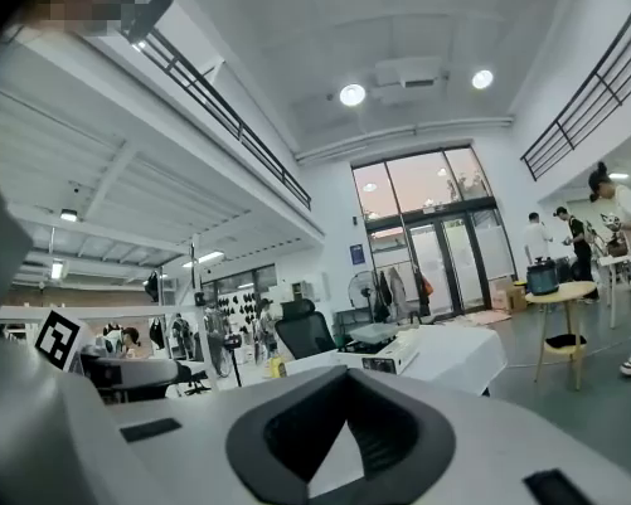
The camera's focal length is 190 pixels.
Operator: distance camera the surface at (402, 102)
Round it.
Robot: roughly 158 inches
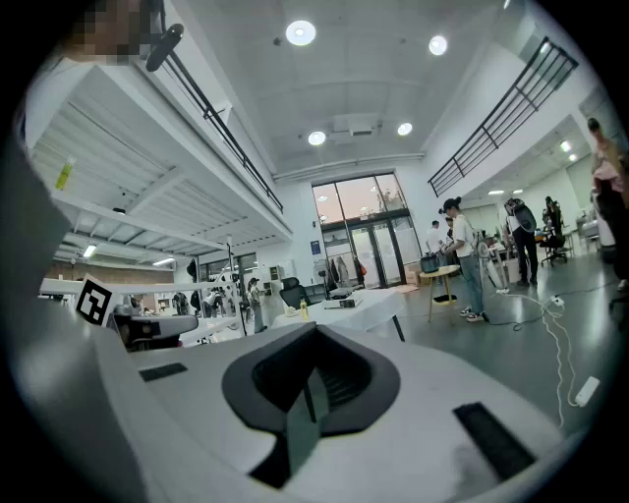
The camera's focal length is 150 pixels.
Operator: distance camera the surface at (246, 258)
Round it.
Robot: roughly 213 inches
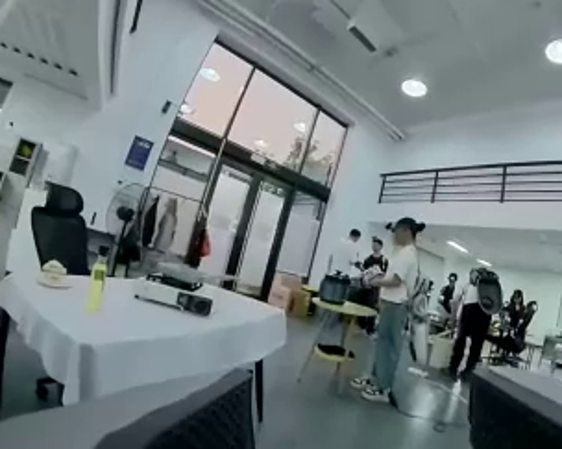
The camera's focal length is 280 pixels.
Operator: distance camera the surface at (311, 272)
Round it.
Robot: roughly 243 inches
